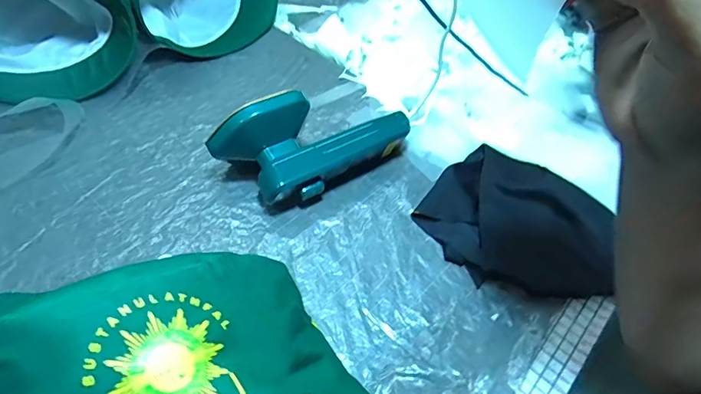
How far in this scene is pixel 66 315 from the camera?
0.150m

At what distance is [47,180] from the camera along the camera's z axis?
417 mm

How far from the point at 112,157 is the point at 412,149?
11.76 inches

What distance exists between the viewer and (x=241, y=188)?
0.432 m

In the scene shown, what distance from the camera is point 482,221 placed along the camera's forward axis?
41.0 cm

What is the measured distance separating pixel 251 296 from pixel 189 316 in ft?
0.093

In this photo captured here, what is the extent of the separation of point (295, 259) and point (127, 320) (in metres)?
0.230

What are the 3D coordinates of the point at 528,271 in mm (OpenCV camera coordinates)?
(150, 63, 384)

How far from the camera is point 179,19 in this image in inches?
23.55

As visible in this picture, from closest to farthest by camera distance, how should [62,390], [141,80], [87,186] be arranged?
[62,390]
[87,186]
[141,80]

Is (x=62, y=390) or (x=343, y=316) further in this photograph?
(x=343, y=316)

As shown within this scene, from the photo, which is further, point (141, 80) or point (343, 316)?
point (141, 80)

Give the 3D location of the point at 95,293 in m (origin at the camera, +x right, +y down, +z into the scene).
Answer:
(-0.088, 0.034, 0.158)

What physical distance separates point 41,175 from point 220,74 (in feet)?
0.722

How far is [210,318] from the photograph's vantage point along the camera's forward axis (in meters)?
0.170

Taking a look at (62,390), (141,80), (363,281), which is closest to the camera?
(62,390)

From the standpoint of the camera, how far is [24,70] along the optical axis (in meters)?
0.497

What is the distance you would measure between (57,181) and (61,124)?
8.2 cm

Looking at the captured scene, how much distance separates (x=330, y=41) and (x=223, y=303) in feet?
1.628

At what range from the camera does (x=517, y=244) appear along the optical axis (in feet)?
1.295

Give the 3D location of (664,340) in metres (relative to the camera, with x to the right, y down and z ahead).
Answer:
(0.212, 0.097, 0.308)

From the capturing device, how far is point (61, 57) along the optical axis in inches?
20.26

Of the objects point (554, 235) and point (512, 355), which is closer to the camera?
point (512, 355)
